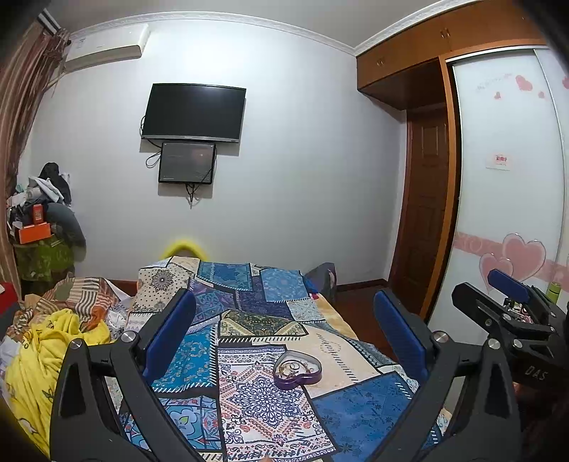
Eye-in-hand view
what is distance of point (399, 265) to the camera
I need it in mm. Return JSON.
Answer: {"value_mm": 2060}
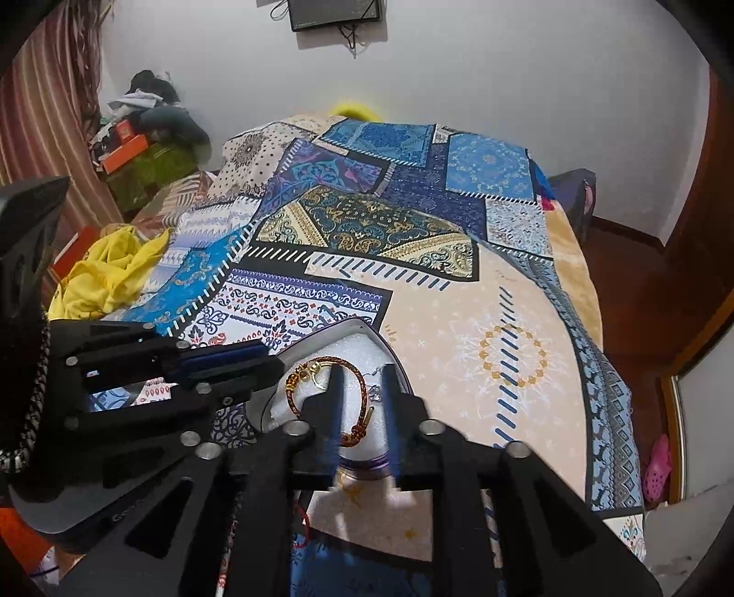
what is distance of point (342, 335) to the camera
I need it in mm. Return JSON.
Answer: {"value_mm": 192}
